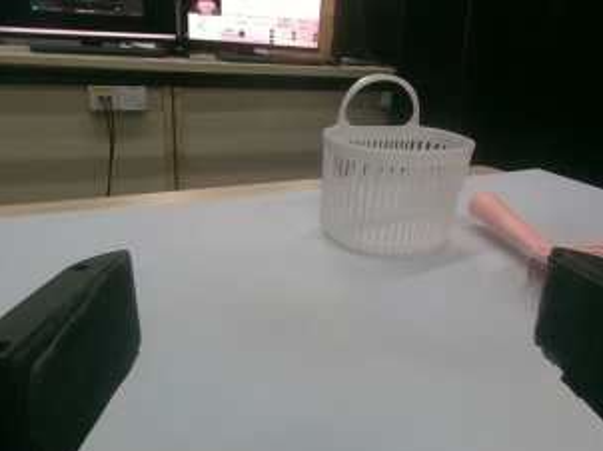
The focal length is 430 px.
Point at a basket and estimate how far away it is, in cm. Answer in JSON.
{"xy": [394, 166], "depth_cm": 33.3}
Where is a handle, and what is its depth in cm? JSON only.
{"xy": [380, 76], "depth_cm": 39.1}
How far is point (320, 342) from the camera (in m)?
0.263
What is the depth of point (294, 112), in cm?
160.4
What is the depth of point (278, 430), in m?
0.203
